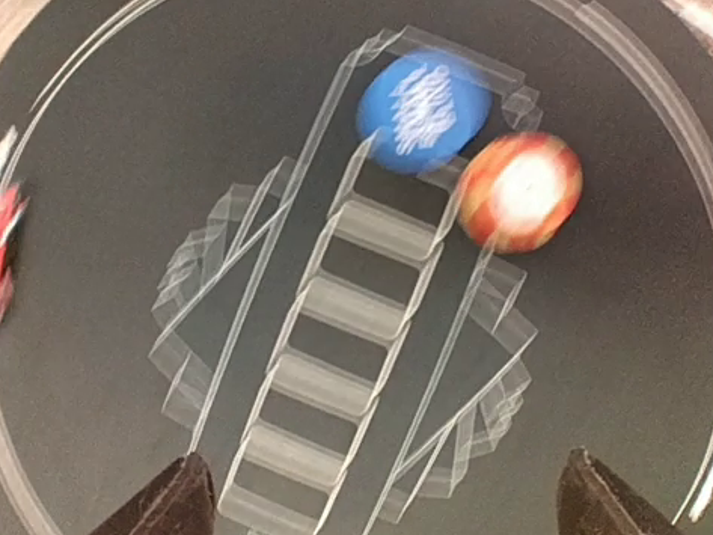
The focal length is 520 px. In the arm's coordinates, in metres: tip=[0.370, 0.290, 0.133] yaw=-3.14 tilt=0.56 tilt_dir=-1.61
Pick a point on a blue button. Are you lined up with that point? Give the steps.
Blue button: at (424, 113)
Spot straight below the gripper: (379, 382)
Gap right in the picture ≈ 0.019 m
Gap up in the picture ≈ 0.115 m
Picture right, in the arm's axes = (cos(yaw), sin(yaw)) = (cos(-3.14), sin(-3.14)) = (-1.000, -0.002)
Picture up, in the arm's axes = (-sin(yaw), cos(yaw)) = (0.002, -1.000)
Move = gap right × picture right + gap up × picture up = 0.019 × (-1.000, -0.002) + 0.115 × (0.002, -1.000) = (-0.019, -0.115) m
Target = tip + move = (0.370, 0.290) + (-0.019, -0.115) = (0.351, 0.175) m
Length of the move = √((-0.019)² + (-0.115)²) = 0.117 m
Lined up (within 0.02 m)? 0.117 ≥ 0.02, so no
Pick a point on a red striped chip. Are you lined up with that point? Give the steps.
Red striped chip: at (519, 190)
Spot straight below the gripper: (379, 382)
Gap right in the picture ≈ 0.057 m
Gap up in the picture ≈ 0.079 m
Picture right, in the arm's axes = (cos(yaw), sin(yaw)) = (cos(-3.14), sin(-3.14)) = (-1.000, -0.002)
Picture up, in the arm's axes = (-sin(yaw), cos(yaw)) = (0.002, -1.000)
Move = gap right × picture right + gap up × picture up = 0.057 × (-1.000, -0.002) + 0.079 × (0.002, -1.000) = (-0.057, -0.079) m
Target = tip + move = (0.370, 0.290) + (-0.057, -0.079) = (0.313, 0.211) m
Length of the move = √((-0.057)² + (-0.079)²) = 0.097 m
Lined up (within 0.02 m)? 0.097 ≥ 0.02, so no
